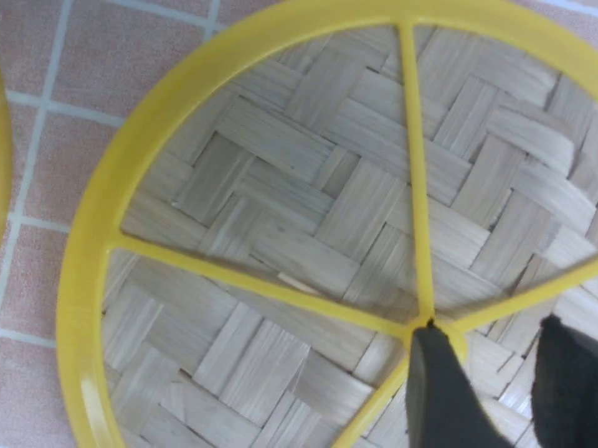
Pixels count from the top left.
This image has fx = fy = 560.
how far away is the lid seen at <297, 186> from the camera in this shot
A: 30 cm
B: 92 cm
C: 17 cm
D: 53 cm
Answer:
C: 17 cm
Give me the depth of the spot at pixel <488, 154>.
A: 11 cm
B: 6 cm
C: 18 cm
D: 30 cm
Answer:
C: 18 cm
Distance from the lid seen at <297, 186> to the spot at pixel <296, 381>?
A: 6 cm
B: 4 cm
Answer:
A: 6 cm
